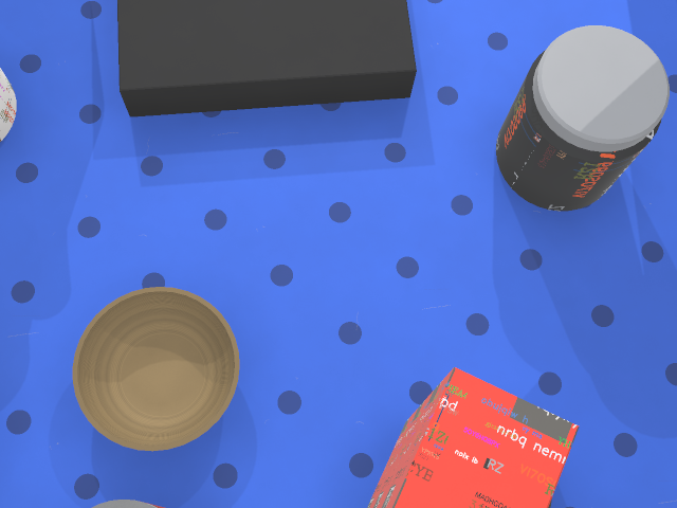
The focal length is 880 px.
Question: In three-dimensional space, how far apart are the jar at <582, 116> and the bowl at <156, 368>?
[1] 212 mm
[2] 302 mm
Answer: 2

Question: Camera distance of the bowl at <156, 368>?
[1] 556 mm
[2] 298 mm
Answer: 1

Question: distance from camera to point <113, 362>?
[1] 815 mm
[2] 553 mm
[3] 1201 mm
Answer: 2

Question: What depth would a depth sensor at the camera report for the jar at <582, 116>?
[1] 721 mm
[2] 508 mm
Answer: 2

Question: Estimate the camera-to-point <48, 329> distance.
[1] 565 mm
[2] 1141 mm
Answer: 1

